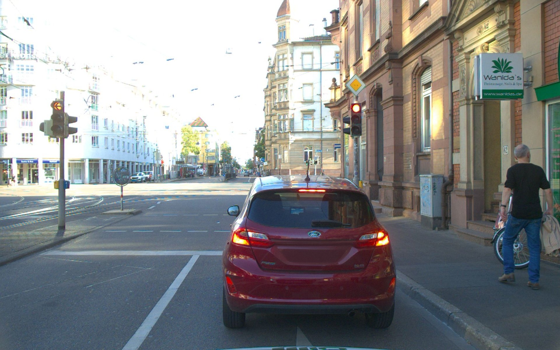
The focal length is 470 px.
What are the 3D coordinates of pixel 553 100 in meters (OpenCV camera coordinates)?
(4.19, -1.06, 7.32)

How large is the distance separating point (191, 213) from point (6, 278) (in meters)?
10.2

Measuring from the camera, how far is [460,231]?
9972 mm

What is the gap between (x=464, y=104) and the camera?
10.3 meters

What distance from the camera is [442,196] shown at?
1134 centimetres

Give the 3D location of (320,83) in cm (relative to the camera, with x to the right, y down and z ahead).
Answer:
(479, -1115, 6244)

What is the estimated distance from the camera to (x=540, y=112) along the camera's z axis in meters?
7.57

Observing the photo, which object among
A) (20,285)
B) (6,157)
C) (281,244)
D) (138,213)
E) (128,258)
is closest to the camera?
(281,244)

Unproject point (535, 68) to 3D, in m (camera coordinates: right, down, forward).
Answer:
(4.08, -1.60, 7.65)

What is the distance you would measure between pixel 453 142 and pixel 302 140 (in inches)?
2040

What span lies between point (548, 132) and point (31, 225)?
12702mm

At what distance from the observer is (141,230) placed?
1216cm

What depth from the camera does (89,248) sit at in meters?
9.37

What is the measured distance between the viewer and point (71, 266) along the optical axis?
7.64 metres

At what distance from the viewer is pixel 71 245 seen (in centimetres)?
961

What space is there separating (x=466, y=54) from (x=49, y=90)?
63.3 meters

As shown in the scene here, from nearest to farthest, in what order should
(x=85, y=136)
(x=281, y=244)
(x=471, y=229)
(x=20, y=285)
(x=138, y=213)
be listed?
(x=281, y=244) → (x=20, y=285) → (x=471, y=229) → (x=138, y=213) → (x=85, y=136)

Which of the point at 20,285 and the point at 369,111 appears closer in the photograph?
the point at 20,285

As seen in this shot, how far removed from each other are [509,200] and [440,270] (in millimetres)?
1615

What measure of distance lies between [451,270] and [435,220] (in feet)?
15.1

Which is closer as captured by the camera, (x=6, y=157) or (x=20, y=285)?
(x=20, y=285)

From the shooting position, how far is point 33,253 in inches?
334

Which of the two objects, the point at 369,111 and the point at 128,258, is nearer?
the point at 128,258
